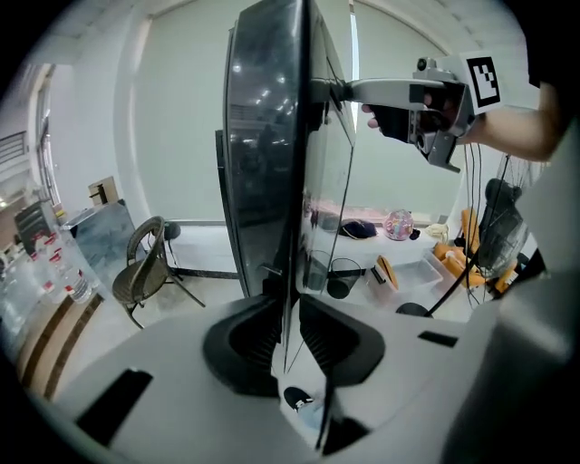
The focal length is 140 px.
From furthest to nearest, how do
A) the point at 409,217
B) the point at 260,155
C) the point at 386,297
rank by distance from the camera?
the point at 409,217 → the point at 386,297 → the point at 260,155

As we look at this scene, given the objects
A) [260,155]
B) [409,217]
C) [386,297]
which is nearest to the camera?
[260,155]

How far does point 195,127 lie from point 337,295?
5.275 feet

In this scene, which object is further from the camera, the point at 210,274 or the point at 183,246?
the point at 210,274

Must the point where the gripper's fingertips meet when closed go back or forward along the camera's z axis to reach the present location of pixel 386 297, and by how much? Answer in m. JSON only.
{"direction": "forward", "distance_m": 0.692}

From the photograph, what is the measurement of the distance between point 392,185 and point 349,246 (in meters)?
0.649

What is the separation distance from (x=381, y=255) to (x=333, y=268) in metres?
0.448

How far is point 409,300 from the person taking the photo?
843 millimetres

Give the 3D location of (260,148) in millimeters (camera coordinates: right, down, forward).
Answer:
(-18, -49, 73)

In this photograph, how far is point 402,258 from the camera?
42.88 inches

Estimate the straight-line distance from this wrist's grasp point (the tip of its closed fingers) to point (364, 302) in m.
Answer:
1.119

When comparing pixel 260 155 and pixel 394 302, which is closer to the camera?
pixel 260 155

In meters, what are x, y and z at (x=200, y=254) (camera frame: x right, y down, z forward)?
(-0.699, 0.189, 0.943)

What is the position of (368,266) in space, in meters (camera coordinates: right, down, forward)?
(0.677, 0.322, 1.075)

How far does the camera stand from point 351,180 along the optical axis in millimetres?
937

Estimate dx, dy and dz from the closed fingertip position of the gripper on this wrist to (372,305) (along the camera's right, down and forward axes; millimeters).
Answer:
(622, 535, 776)

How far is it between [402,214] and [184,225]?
6.296 ft

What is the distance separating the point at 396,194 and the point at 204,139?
1560mm

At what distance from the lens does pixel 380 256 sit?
40.43 inches

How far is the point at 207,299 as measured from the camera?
3.006 ft

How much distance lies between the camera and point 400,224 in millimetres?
956

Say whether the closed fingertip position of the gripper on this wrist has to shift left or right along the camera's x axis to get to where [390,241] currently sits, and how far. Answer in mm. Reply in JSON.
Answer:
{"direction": "right", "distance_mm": 855}

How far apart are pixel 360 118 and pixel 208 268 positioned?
63.72 inches

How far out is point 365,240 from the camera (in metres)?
1.028

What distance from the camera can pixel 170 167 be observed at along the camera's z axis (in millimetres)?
782

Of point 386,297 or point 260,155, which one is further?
point 386,297

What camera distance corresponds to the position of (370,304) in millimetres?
895
